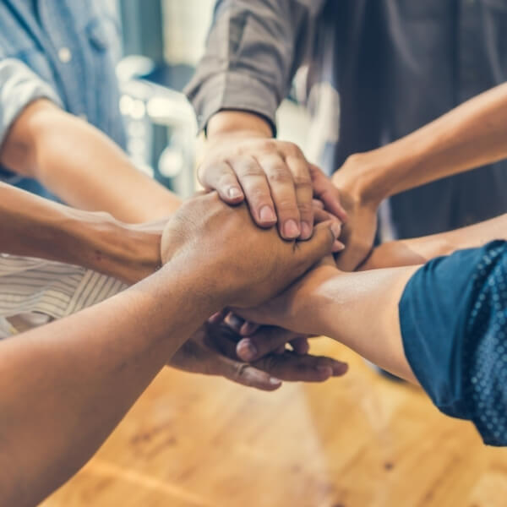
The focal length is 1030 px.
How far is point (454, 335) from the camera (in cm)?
77.2
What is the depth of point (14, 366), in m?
0.800
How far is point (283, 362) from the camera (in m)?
1.092
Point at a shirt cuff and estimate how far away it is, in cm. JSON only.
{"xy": [439, 326], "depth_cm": 78.1}
